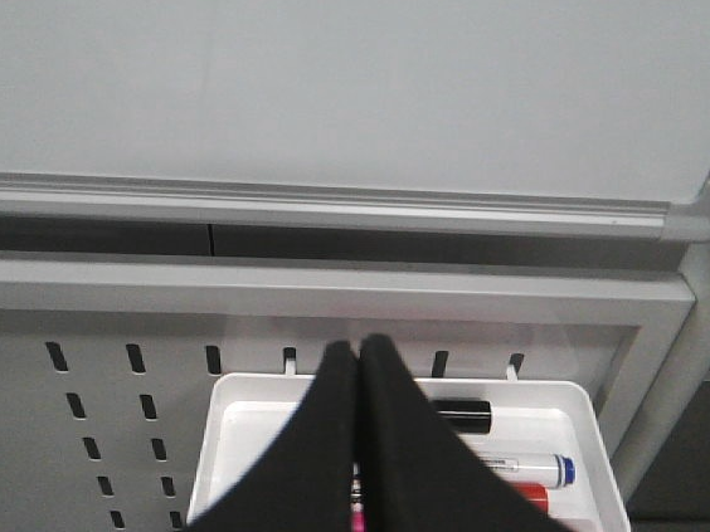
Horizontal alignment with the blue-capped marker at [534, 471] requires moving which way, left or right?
It's right for the blue-capped marker at [534, 471].
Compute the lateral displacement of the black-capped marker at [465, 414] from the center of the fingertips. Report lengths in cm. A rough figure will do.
Maybe 5cm right.
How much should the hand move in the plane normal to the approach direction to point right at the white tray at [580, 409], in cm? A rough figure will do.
Shift 11cm right and 13cm down.
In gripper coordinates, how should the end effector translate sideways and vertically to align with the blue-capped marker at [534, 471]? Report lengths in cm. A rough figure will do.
The gripper should go 8cm right and 15cm down.
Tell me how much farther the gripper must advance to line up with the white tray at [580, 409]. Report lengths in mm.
I'd say 163mm.
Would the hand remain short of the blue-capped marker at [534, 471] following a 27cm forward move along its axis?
No
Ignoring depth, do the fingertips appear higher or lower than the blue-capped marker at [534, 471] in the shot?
In the shot, the fingertips appear higher than the blue-capped marker at [534, 471].
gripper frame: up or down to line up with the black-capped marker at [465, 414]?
It's down.
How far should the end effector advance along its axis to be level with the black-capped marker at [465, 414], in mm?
Roughly 162mm ahead of the tips.
